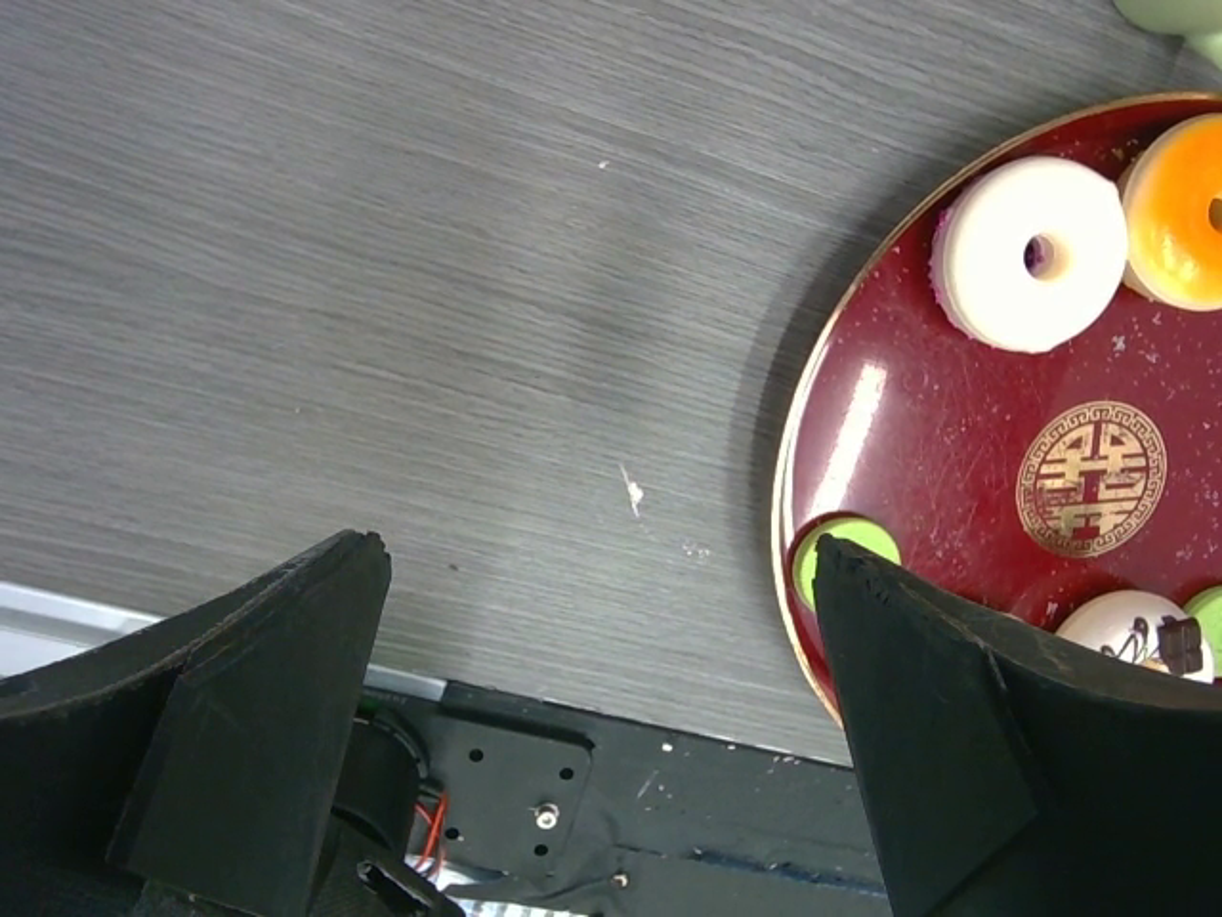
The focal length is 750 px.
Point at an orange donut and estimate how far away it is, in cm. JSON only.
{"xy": [1173, 186], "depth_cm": 26.7}
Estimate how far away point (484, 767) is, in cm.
32.4
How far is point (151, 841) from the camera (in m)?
0.073
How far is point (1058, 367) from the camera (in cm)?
30.8
